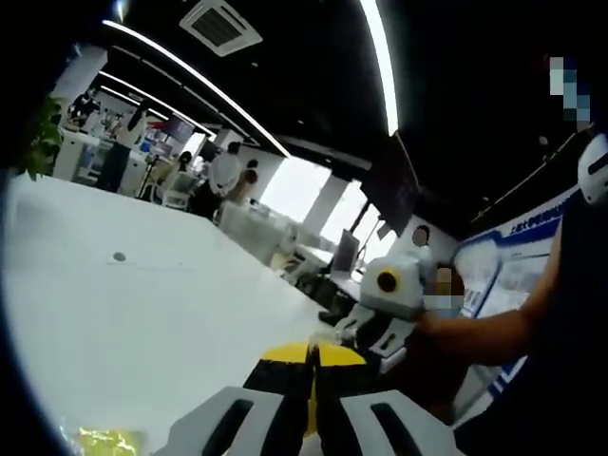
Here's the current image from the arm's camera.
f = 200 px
Estimate depth: the spot at (241, 122). Reply in plain English.
Answer:
Around 4.07 m.
Estimate depth: the spot at (423, 97). Reply in plain English.
Answer:
Around 1.43 m.
Estimate depth: the spot at (443, 227). Reply in plain English.
Answer:
Around 3.57 m.
Estimate depth: the spot at (310, 315). Reply in plain English.
Answer:
Around 0.68 m.
Estimate depth: the spot at (386, 324). Reply in plain English.
Answer:
Around 0.21 m.
Estimate depth: the spot at (484, 290). Reply in plain English.
Answer:
Around 1.61 m.
